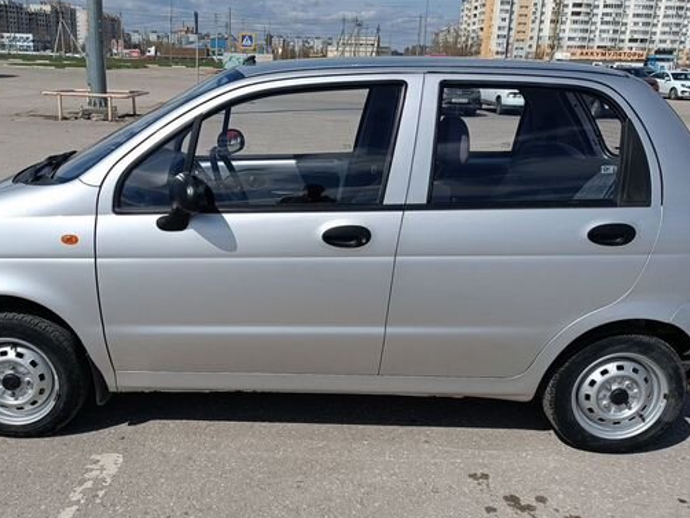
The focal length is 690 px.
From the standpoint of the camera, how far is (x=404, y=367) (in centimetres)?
336

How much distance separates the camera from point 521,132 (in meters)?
3.66

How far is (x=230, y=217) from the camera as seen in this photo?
3128mm

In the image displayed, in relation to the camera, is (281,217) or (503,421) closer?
(281,217)

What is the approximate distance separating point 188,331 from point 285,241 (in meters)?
0.65

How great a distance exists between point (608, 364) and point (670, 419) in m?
0.42

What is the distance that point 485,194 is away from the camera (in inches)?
128

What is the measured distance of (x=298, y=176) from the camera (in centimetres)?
342

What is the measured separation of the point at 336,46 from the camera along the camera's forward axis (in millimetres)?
34965

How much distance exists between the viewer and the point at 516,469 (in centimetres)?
335

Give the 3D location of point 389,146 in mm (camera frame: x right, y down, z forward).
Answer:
(204, -523, 3222)

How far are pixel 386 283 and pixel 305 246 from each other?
412 mm

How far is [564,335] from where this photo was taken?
3.33 m

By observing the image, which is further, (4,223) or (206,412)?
(206,412)

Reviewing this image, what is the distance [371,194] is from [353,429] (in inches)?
50.7

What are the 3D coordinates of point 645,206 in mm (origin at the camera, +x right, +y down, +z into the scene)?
(1372, -238, 3248)

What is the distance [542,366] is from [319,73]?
5.81ft

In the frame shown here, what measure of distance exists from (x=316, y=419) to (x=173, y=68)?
6822 centimetres

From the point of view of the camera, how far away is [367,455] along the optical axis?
11.2 feet

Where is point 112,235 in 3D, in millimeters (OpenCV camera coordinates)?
(-1071, -108, 3104)
